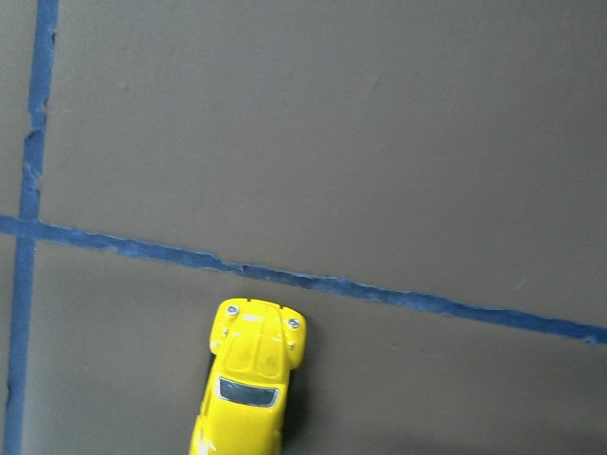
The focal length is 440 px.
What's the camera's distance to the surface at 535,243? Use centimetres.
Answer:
22.1
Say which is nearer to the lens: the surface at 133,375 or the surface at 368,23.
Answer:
surface at 368,23
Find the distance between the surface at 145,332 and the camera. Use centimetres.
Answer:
22.8
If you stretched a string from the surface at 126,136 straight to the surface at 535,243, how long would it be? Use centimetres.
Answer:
20.7
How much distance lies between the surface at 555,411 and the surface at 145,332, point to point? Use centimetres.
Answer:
22.2
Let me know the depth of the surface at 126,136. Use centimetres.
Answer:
21.0
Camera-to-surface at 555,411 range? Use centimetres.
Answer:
23.6
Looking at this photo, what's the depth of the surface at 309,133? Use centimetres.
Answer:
21.0
